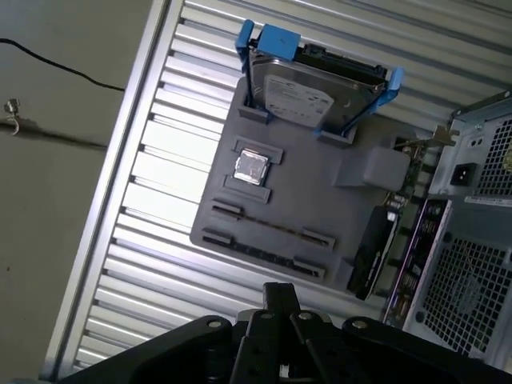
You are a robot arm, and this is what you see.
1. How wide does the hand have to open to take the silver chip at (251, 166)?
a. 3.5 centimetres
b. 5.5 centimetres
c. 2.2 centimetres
a.
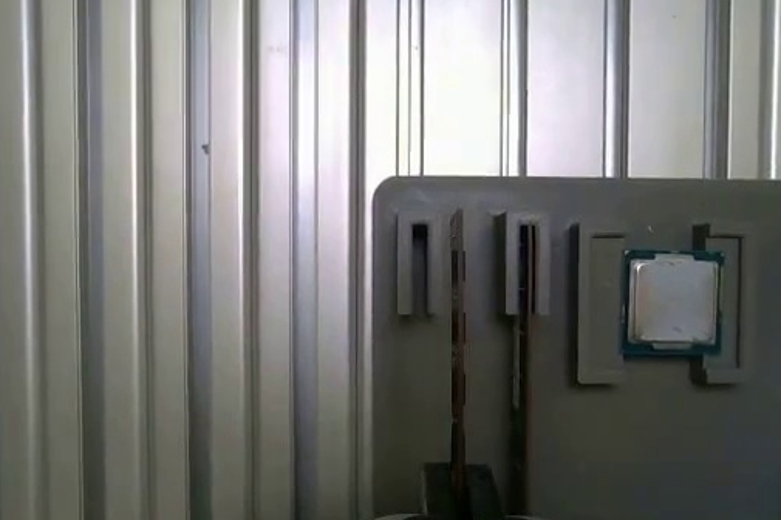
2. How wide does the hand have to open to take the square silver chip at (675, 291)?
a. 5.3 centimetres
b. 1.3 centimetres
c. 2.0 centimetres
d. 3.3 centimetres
d.
